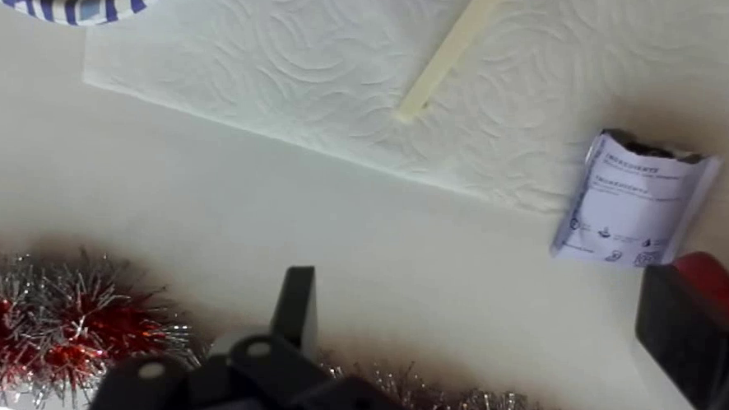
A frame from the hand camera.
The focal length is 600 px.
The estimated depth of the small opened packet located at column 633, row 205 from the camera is 0.286 metres.
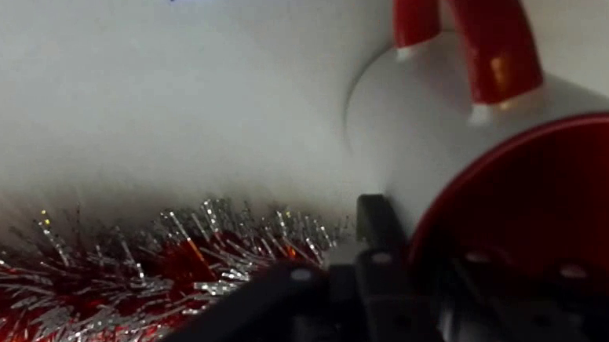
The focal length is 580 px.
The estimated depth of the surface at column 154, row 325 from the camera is 0.251 metres.
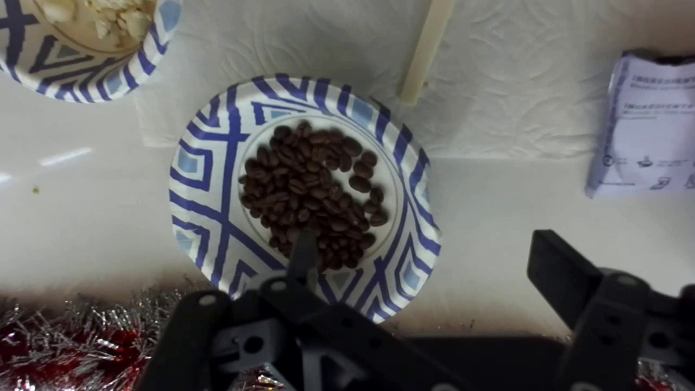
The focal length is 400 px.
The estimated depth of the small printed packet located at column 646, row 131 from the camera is 0.176 metres.
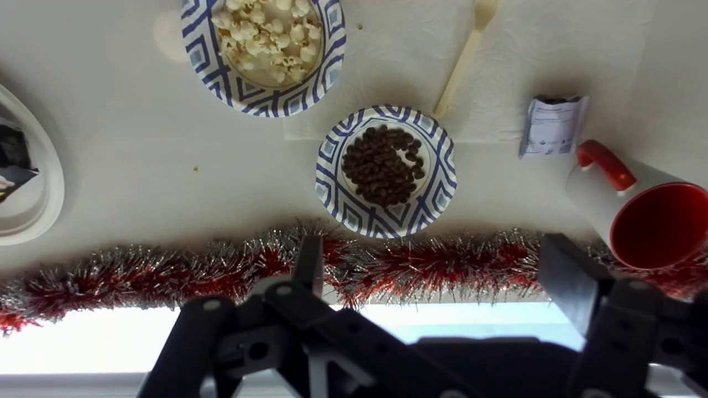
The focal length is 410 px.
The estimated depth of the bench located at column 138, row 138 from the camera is 0.455 metres.
